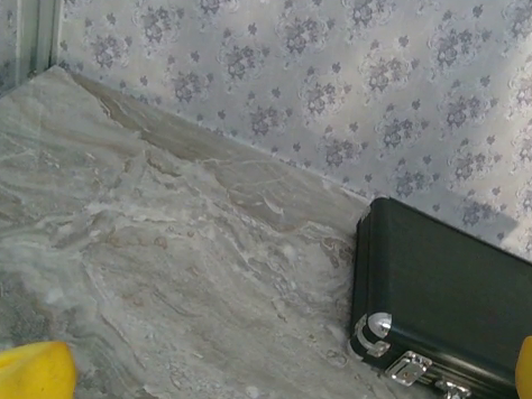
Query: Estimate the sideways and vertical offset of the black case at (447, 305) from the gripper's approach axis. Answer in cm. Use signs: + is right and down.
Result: [15.2, 20.7]
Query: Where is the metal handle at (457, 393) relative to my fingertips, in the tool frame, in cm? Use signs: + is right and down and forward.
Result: [15.1, 26.0, 21.5]
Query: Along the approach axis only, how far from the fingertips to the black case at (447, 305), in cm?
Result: 27.5
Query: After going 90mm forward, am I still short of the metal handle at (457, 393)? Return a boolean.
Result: True
